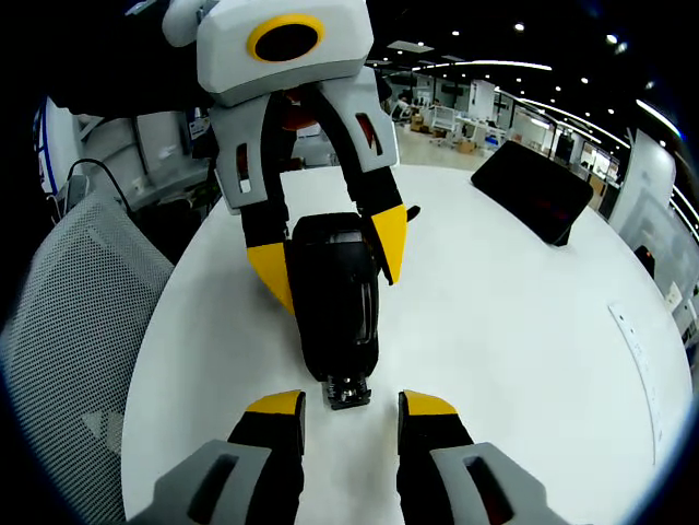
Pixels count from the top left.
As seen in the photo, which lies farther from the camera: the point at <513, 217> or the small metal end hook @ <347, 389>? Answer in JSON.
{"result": "point at <513, 217>"}
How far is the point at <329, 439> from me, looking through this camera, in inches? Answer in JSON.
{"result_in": 4.5}
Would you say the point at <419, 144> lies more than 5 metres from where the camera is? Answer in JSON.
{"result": false}
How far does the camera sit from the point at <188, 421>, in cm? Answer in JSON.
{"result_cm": 11.0}
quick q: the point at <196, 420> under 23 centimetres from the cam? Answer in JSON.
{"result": true}
